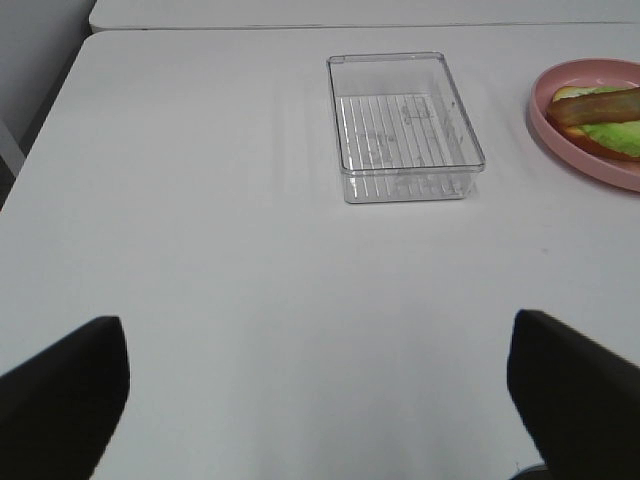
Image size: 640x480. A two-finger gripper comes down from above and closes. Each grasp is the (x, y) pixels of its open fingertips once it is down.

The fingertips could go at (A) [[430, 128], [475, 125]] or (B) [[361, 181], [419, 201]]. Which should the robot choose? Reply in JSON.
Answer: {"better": "A", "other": "slips"}

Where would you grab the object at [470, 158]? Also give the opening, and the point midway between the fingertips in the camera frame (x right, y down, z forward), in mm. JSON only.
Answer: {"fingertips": [[429, 136], [474, 117]], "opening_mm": 63, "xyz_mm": [145, -98, 533]}

